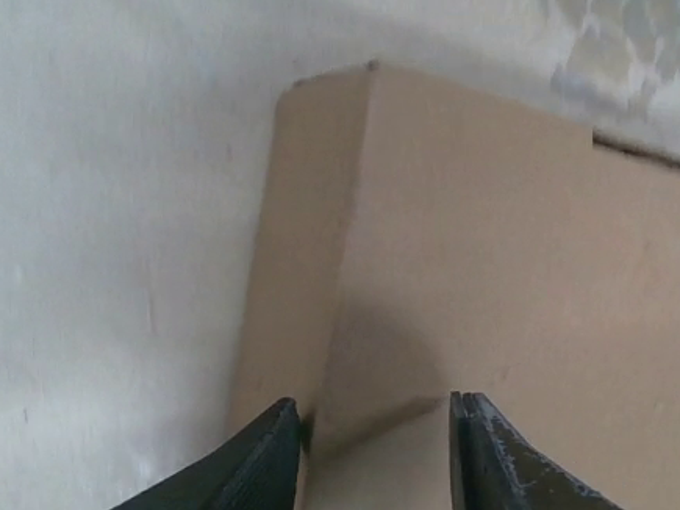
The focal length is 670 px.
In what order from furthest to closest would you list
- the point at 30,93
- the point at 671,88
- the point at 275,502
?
the point at 671,88 > the point at 30,93 > the point at 275,502

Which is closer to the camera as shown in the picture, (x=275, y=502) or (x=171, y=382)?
(x=275, y=502)

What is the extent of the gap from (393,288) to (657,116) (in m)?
0.165

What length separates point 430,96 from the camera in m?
0.145

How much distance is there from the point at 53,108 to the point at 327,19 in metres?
0.077

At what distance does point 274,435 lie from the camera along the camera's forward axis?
115 mm

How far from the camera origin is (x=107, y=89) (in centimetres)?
18.1

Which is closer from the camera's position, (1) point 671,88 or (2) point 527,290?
(2) point 527,290

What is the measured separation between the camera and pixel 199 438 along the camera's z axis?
198 millimetres

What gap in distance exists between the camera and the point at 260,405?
174 mm

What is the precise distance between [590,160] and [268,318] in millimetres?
92

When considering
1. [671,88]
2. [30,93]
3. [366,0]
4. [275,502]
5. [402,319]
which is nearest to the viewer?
[275,502]

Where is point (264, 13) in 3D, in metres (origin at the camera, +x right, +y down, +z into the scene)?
(-0.020, -0.066, 0.193)

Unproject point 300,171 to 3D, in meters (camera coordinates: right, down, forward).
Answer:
(-0.009, -0.021, 0.173)

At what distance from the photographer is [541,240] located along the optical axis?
0.158m

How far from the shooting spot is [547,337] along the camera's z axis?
0.162 meters

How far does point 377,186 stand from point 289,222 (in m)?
0.038

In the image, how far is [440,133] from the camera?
0.146 meters

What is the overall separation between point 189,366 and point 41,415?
3.9 cm

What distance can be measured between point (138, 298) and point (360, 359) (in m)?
0.074

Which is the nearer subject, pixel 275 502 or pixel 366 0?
pixel 275 502

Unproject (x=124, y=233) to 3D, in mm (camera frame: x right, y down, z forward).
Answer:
(-56, -5, 186)

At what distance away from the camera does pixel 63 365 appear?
0.183 metres
